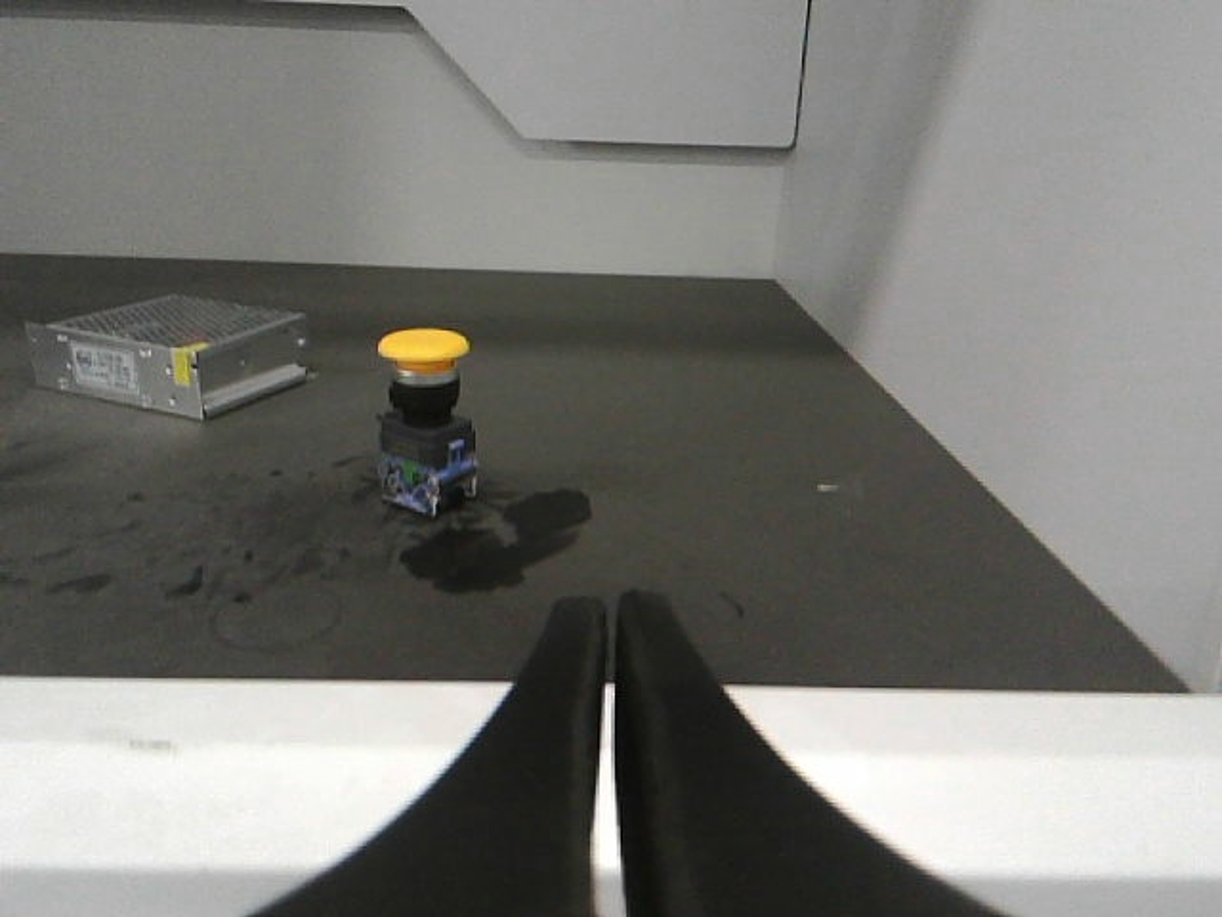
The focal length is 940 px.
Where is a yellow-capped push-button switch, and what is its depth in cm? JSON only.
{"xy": [426, 352], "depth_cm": 40.3}
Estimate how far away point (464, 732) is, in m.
0.250
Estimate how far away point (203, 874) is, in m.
0.219
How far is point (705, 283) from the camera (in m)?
0.955
